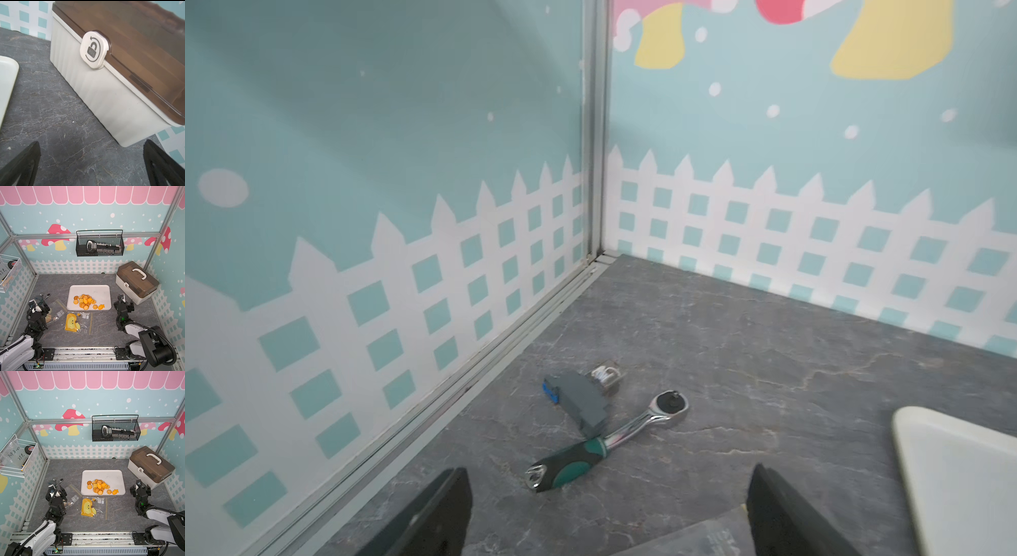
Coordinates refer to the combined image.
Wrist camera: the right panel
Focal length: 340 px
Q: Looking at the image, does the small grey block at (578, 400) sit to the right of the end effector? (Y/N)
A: N.
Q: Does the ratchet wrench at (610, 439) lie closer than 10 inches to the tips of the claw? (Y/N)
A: Y.
